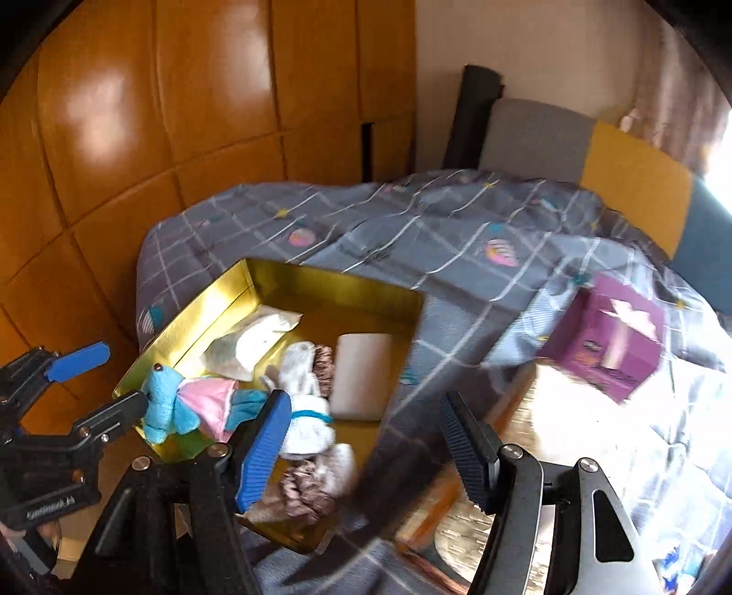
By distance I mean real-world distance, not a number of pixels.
[INFO] the point at (x=491, y=175) to the point at (x=420, y=208) dist: 17.3 inches.
[INFO] the point at (x=525, y=246) depth estimate: 17.3 inches.
[INFO] the point at (x=196, y=292) distance from lens: 16.4 inches.
[INFO] depth difference (the point at (x=491, y=175) farther than the point at (x=277, y=513)): 24.2 inches.
[INFO] estimated 3D distance, the point at (x=525, y=246) to the point at (x=341, y=140): 35.4 inches.
[INFO] closer: the point at (x=420, y=208) or the point at (x=341, y=140): The point at (x=420, y=208).
